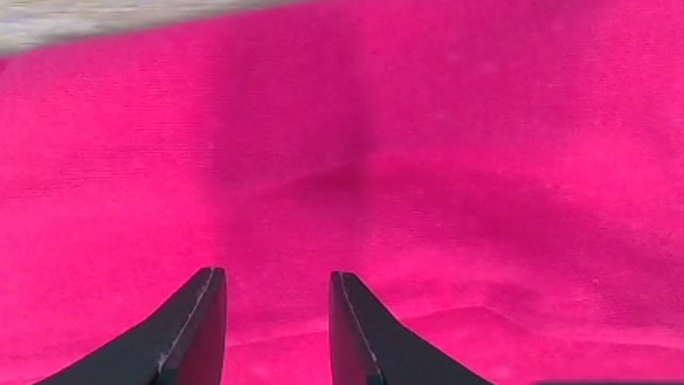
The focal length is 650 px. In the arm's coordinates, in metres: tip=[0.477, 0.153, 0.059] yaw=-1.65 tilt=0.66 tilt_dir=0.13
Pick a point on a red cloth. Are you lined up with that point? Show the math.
Red cloth: pixel (552, 157)
Spot straight below the gripper: (296, 241)
Error right in the picture ≈ 0.067 m
Error up in the picture ≈ 0.026 m
Picture right, in the arm's axes = (cos(yaw), sin(yaw)) = (cos(-1.65), sin(-1.65)) = (-0.079, -0.997)
Picture up, in the arm's axes = (-sin(yaw), cos(yaw)) = (0.997, -0.079)
Move = error right × picture right + error up × picture up = 0.067 × (-0.079, -0.997) + 0.026 × (0.997, -0.079) = (0.021, -0.069) m
New position = tip + move = (0.477, 0.153) + (0.021, -0.069) = (0.498, 0.084) m
Length of the move = √(0.021² + (-0.069)²) = 0.072 m
Lined up (within 0.02 m)? 0.072 ≥ 0.02, so no
